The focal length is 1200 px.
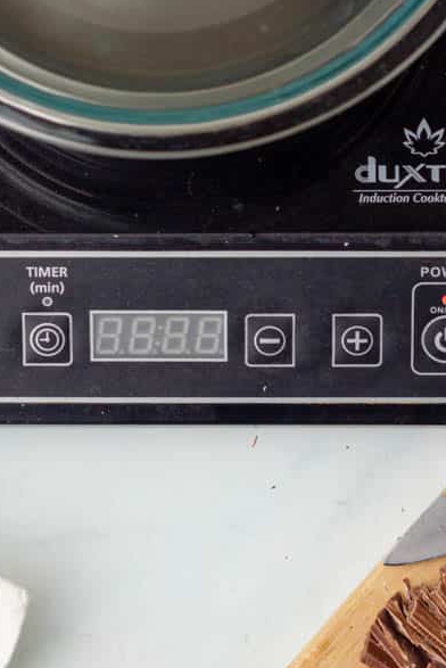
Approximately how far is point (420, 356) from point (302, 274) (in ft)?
0.24

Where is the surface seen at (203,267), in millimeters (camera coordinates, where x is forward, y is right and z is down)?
(590, -10, -33)

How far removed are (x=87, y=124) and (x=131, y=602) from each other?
1.06 ft

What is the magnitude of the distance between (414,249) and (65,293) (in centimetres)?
17

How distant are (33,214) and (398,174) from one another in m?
0.18

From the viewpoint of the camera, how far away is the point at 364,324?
0.60 meters

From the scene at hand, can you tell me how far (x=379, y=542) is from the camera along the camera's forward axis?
708 mm

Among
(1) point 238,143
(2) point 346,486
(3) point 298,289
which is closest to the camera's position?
(1) point 238,143

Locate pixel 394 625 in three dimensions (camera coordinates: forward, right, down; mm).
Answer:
(660, 90, 152)

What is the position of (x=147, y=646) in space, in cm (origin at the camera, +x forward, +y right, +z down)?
(71, -4, 18)

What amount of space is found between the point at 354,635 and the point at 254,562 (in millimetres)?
68

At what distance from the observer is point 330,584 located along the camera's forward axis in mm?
711

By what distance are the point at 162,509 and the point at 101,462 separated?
4 cm

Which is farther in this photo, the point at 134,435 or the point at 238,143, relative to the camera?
the point at 134,435

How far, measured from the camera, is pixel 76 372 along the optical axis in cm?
60

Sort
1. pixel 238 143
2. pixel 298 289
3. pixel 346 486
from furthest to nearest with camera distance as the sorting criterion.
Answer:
pixel 346 486 > pixel 298 289 > pixel 238 143

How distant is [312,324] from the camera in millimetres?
601

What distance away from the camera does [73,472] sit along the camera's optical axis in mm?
686

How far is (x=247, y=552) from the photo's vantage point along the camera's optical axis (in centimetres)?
70

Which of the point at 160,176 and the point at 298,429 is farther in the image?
the point at 298,429

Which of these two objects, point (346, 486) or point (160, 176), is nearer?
point (160, 176)

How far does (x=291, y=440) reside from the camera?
693mm

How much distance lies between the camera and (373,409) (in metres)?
0.61
